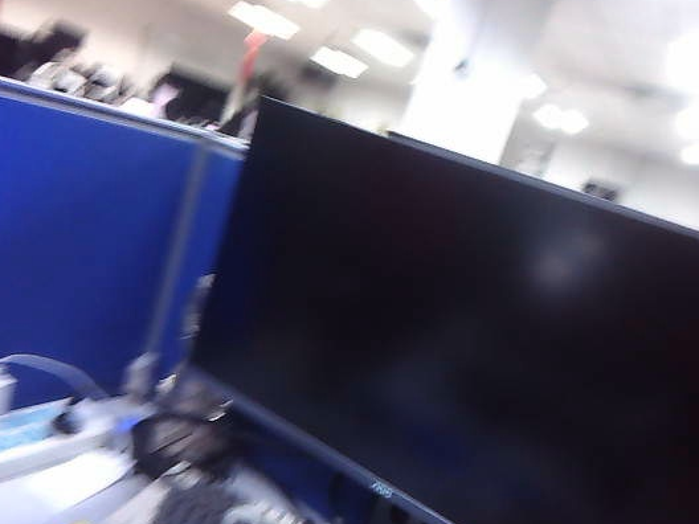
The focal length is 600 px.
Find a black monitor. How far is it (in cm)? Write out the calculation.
Location: (516, 379)
Edge pixels: (448, 520), (555, 188)
Apparent size = √((555 − 448)² + (520 − 188)²) = 349 px
Actual size ≈ 34.7 cm
Depth = focal length × actual size ÷ apparent size = 600 × 34.7 ÷ 349 = 59.7 cm
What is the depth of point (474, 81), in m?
4.267
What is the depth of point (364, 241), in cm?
64.9
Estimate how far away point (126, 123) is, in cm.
84.5
